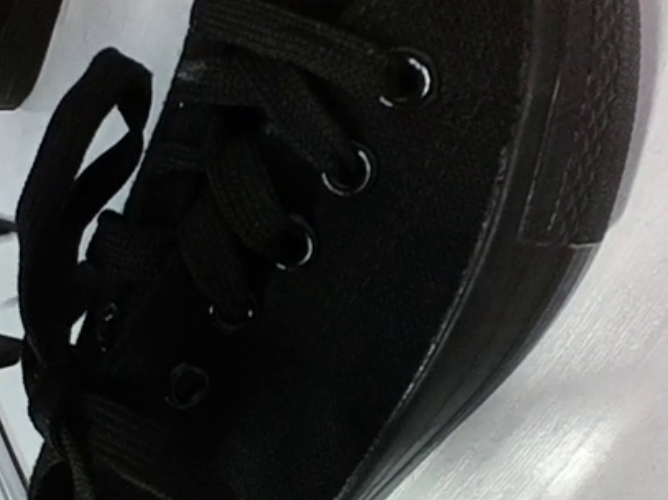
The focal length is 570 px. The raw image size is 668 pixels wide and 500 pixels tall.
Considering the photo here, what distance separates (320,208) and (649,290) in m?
0.061

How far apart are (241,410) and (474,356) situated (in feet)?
0.138

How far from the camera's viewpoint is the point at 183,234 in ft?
0.301

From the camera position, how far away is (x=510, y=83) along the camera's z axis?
73mm

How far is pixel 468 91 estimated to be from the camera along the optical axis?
75 millimetres

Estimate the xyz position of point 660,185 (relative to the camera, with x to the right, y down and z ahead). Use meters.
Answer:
(0.059, -0.012, 0.091)

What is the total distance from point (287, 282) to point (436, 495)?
0.066 metres

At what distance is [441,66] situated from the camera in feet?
0.247

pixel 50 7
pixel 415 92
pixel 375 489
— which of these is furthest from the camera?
pixel 50 7

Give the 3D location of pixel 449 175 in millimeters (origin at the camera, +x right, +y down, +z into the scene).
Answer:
(16, -10, 78)

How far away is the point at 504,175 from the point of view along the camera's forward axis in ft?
0.249

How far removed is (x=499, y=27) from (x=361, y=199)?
0.106ft

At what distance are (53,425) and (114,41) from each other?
0.177 m

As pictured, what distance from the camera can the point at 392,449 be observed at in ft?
0.308

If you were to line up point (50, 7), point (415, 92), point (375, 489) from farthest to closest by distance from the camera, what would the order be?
point (50, 7)
point (375, 489)
point (415, 92)

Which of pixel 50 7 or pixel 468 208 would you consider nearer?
pixel 468 208

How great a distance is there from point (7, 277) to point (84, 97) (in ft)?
0.847

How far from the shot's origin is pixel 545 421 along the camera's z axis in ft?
0.342

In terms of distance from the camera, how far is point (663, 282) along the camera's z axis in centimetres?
9.1

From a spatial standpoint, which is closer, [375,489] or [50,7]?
[375,489]

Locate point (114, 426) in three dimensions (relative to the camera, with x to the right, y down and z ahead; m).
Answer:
(-0.035, 0.029, 0.084)

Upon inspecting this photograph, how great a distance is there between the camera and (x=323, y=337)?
9.0 centimetres
